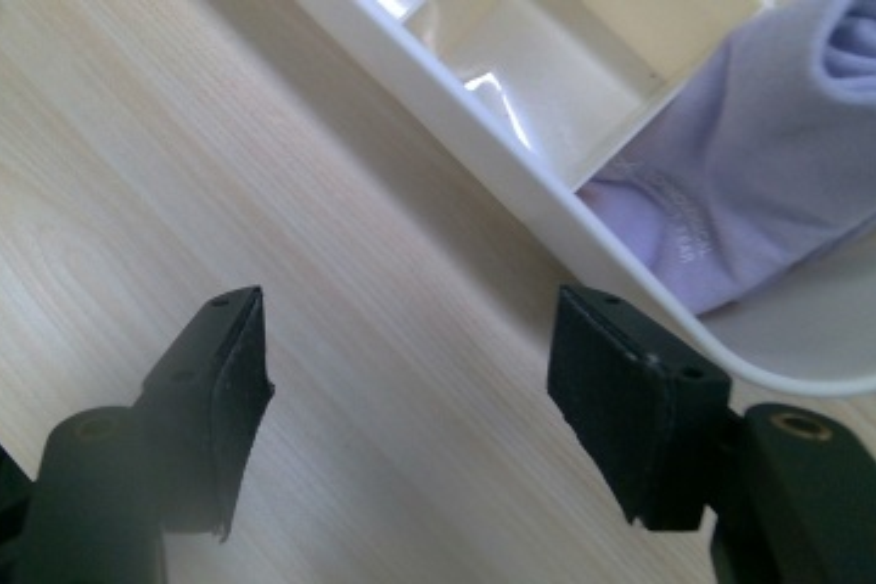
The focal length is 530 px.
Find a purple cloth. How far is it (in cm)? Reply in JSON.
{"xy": [736, 188], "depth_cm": 15.1}
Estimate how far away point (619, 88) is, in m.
0.164
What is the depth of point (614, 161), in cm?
16.4
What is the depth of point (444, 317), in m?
0.175
